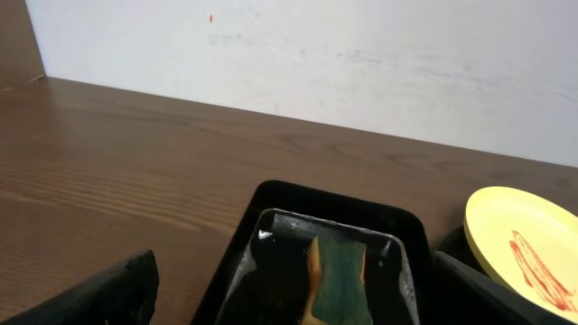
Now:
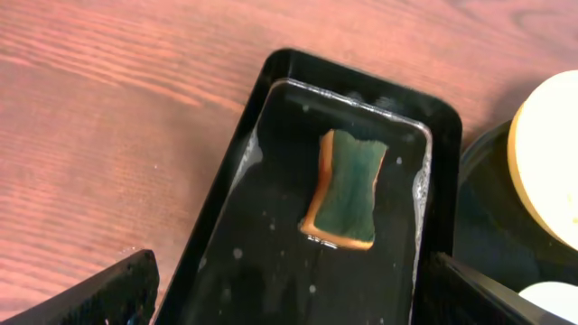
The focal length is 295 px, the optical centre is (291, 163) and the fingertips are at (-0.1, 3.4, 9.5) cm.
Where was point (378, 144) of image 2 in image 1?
[358, 243]
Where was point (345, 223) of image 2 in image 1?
[342, 313]
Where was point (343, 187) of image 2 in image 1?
[333, 280]
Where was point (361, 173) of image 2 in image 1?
[348, 268]
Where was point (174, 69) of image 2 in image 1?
[178, 204]
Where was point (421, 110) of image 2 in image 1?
[387, 222]
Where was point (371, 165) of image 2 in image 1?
[355, 260]
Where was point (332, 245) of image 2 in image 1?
out of view
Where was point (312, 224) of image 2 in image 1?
[310, 315]
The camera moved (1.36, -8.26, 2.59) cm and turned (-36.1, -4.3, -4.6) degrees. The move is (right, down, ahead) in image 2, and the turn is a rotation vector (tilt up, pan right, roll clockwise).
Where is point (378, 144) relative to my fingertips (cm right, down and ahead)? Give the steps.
Match in image 1: (358, 243)
Lens distortion: small
With the camera's turn undone = (358, 243) rotated by (36.1, 4.3, 4.6) degrees = (386, 57)
Shift in y = 57 - 144 = -87 px
Pixels from centre = 57 - 163 = -106 px
Depth = (focal length * move down - pixels from centre * move ahead) / shift = (295 * (-8.26) - (-106) * 2.59) / (-87) = (-2436.7 - (-274.54)) / (-87) = -2162.16 / (-87) = 24.9 cm
Right of the camera = (x - centre x) * depth / focal length = (378 - 291) * 24.9 / 295 = 7.3 cm
Down from the camera = (y - centre y) * depth / focal length = (144 - 163) * 24.9 / 295 = -1.6 cm
Offset = (right, down, depth) - fingertips = (7.3, -1.6, 24.9) - (-0.1, 3.4, 9.5) = (7.4, -5.0, 15.4) cm
Is that point where the fingertips would close? no
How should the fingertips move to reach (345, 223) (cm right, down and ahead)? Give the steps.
Match in image 1: (342, 313)
Lens distortion: small
With the camera's turn undone = (342, 313) rotated by (36.1, 4.3, 4.6) degrees = (355, 120)
Shift in y = 120 - 223 = -103 px
Pixels from centre = 120 - 163 = -43 px
Depth = (focal length * move down - pixels from centre * move ahead) / shift = (295 * (-8.26) - (-43) * 2.59) / (-103) = (-2436.7 - (-111.37)) / (-103) = -2325.33 / (-103) = 22.6 cm
Right of the camera = (x - centre x) * depth / focal length = (345 - 291) * 22.6 / 295 = 4.1 cm
Down from the camera = (y - centre y) * depth / focal length = (223 - 163) * 22.6 / 295 = 4.6 cm
Offset = (right, down, depth) - fingertips = (4.1, 4.6, 22.6) - (-0.1, 3.4, 9.5) = (4.2, 1.2, 13.1) cm
Is that point where the fingertips would close? no
